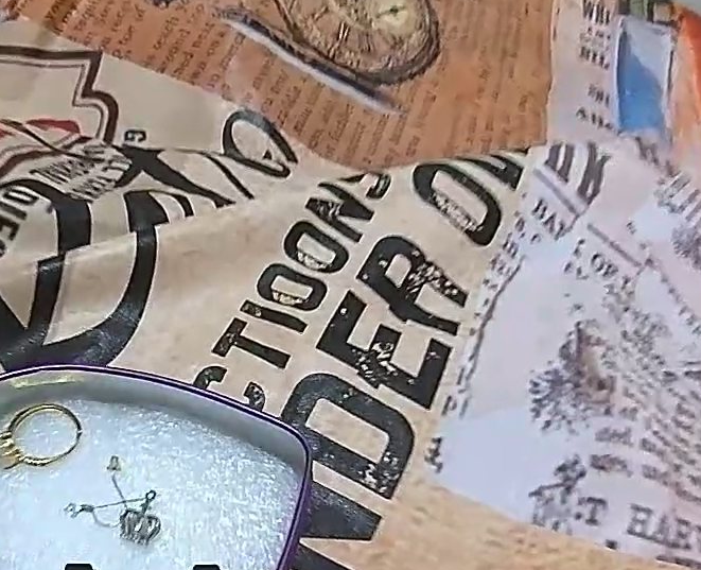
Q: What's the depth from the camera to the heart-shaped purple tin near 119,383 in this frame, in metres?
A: Around 0.162 metres.
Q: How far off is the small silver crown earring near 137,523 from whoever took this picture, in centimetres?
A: Looks like 14.6 centimetres.
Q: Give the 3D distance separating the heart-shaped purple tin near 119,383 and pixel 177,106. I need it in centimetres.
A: Close to 24.1 centimetres.
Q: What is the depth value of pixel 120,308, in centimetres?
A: 20.1 centimetres from the camera.
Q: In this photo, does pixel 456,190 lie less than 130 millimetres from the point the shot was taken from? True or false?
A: False
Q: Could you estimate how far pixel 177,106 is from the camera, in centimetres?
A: 36.2 centimetres or so.
